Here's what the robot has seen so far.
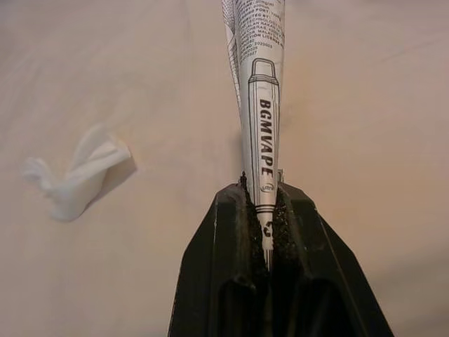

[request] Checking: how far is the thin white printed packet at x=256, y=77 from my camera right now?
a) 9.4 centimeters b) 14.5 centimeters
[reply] a
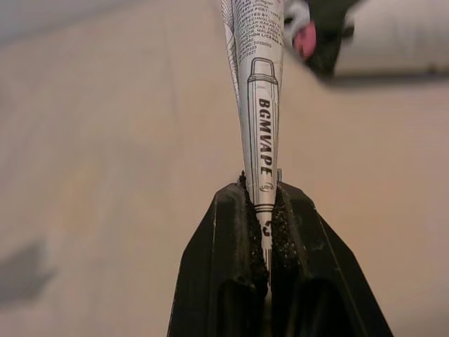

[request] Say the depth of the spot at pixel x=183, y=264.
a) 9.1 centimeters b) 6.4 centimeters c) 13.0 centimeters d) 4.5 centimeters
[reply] b
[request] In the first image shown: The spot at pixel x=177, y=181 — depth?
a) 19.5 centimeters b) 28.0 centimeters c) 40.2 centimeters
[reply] a
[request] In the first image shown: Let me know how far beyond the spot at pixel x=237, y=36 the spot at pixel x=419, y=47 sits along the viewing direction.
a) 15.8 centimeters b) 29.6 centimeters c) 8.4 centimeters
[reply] c
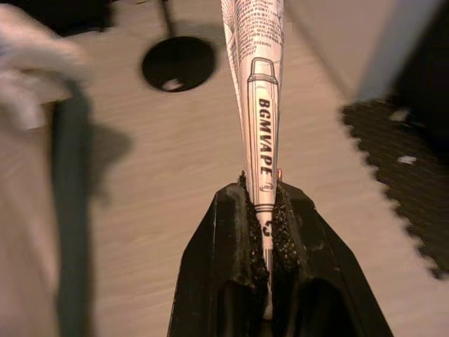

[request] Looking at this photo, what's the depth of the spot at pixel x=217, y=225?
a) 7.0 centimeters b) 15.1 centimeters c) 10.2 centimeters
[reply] a
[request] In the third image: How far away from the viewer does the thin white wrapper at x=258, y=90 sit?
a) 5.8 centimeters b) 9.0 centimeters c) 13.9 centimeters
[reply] b
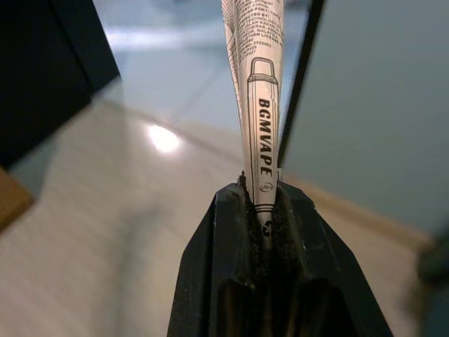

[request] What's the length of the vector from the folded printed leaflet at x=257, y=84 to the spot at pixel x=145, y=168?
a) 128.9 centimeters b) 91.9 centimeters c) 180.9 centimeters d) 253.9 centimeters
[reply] b
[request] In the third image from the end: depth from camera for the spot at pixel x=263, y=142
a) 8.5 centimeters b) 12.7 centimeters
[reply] a
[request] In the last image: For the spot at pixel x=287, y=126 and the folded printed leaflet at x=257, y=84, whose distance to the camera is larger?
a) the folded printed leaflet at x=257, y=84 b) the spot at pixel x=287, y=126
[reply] b
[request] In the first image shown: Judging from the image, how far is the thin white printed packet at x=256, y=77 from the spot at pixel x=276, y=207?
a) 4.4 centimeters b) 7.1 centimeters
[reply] a
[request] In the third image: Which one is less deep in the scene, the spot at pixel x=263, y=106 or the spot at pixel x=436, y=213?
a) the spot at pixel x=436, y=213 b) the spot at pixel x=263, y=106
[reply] b
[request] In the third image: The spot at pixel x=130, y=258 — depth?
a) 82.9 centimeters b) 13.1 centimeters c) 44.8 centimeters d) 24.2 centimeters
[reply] a
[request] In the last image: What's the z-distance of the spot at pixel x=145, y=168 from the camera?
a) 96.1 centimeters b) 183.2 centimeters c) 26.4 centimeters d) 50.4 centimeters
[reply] a
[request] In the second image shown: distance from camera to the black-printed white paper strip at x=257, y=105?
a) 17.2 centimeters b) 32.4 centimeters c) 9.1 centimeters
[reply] c
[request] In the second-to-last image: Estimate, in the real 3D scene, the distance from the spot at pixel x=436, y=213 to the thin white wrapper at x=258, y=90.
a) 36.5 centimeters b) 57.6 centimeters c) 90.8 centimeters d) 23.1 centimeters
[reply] c
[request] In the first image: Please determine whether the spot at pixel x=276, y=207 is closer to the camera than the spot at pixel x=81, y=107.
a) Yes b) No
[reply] a
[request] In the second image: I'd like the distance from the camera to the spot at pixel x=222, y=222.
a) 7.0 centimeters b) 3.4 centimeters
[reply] a
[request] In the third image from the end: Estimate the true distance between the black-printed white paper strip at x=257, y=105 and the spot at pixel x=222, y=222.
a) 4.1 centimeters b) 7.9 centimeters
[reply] a
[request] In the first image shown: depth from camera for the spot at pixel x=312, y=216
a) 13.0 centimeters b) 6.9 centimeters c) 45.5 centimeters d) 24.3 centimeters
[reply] b
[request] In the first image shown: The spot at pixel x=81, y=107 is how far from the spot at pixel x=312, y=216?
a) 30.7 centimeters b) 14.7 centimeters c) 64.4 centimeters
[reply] a
